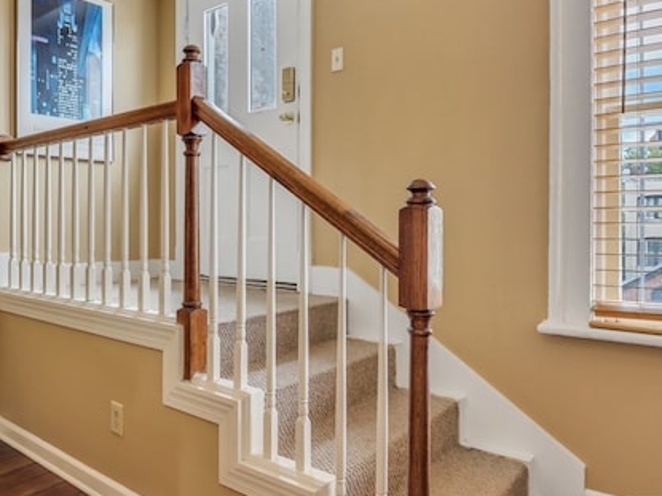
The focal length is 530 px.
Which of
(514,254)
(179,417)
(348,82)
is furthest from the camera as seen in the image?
(348,82)

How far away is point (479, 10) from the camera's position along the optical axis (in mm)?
2143

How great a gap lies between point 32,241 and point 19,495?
1.12m

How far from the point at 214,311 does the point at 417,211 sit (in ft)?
2.47

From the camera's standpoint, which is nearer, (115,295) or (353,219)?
(353,219)

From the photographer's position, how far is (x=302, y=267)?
1405 mm

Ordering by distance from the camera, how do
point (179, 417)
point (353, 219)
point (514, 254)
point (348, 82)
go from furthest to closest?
point (348, 82)
point (514, 254)
point (179, 417)
point (353, 219)

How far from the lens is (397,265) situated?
48.6 inches

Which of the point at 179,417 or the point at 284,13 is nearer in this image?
the point at 179,417

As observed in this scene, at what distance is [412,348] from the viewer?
123 cm

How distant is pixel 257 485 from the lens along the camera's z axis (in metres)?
1.48

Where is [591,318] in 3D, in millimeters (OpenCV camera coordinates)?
(892, 240, 1957)

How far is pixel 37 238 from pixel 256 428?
152cm

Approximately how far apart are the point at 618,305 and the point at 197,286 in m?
1.45

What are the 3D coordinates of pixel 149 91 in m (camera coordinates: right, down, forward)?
(-1.14, -0.98, 3.22)

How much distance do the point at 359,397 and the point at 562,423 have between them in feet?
2.35

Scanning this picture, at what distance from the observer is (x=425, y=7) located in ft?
7.46

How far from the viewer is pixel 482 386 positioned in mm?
2173

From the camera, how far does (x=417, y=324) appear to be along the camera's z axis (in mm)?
1233

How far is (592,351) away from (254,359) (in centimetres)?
119

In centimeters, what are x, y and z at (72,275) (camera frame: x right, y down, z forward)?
(-106, 11, 210)

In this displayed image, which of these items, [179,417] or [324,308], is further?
[324,308]

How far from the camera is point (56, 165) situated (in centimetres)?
265
